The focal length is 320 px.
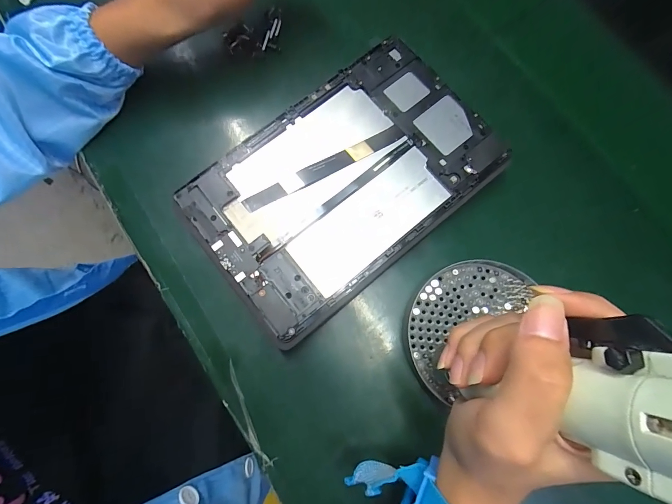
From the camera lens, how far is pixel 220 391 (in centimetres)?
25.0

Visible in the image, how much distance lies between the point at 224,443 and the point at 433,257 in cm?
31.0

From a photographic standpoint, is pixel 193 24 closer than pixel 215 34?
Yes

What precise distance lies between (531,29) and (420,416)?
2.136 feet

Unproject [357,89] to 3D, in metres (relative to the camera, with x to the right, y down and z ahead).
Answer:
(0.018, -0.139, 0.280)

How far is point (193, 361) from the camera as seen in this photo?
1.264 feet

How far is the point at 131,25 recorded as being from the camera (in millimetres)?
250

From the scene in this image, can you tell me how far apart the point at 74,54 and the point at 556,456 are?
389mm

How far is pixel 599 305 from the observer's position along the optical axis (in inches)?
5.28

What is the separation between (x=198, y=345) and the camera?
259 mm

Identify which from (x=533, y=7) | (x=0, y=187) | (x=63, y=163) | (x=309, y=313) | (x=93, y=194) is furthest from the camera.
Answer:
(x=93, y=194)

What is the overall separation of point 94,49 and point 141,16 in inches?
1.77

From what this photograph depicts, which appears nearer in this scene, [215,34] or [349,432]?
[349,432]

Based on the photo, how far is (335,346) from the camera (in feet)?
0.842

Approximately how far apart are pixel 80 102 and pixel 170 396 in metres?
0.305

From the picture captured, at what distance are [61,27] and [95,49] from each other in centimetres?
2.4

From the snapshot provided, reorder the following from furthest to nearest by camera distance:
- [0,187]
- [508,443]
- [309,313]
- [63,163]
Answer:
[63,163]
[0,187]
[309,313]
[508,443]

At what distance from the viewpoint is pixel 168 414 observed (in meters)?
0.354

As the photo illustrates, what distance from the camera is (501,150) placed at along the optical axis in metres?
0.265

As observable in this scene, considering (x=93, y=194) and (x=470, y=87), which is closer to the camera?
(x=470, y=87)

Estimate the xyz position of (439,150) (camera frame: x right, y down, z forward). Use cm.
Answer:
(8.5, -8.3, 26.8)

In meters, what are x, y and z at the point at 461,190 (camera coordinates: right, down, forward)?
(0.100, -0.048, 0.259)

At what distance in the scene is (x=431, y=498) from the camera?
7.14 inches
